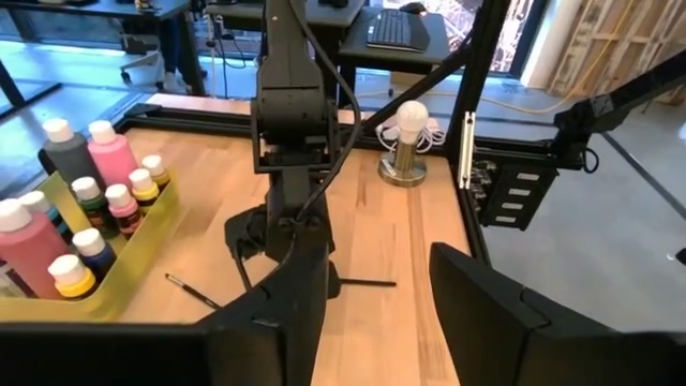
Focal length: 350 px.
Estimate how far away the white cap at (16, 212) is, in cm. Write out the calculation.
True size ≈ 3.1 cm
Opposite edges: (16, 199), (16, 229)
Size in the image = 229 − 199 = 30 px
Distance from the camera = focal length × true size / size in the image = 350 × 3.1 / 30 = 36.2 cm
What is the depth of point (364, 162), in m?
0.733
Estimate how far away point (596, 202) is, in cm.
208.8
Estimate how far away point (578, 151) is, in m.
0.731
